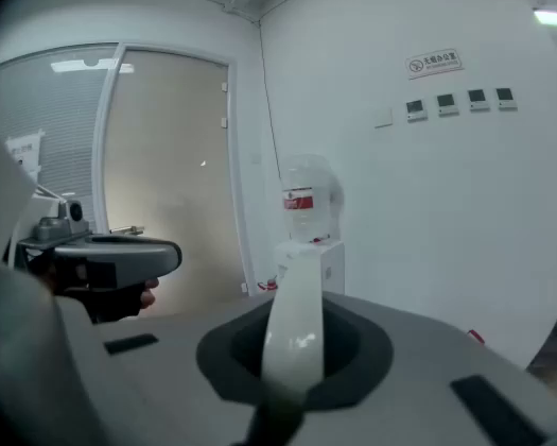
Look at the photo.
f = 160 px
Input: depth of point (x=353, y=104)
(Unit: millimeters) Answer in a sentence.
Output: The distance from the camera to point (x=353, y=104) is 616 mm.
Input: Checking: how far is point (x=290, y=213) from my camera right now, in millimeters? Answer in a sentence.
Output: From the viewpoint of this photo, point (x=290, y=213) is 788 mm away.
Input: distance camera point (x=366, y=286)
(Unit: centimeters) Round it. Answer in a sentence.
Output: Point (x=366, y=286) appears at a camera distance of 79 cm.
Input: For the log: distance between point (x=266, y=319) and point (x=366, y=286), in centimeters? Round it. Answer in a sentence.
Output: Measured point to point, point (x=266, y=319) and point (x=366, y=286) are 92 cm apart.
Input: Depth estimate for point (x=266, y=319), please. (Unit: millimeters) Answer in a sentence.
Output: Looking through the camera, point (x=266, y=319) is about 76 mm away.
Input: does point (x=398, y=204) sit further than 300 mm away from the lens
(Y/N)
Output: Y
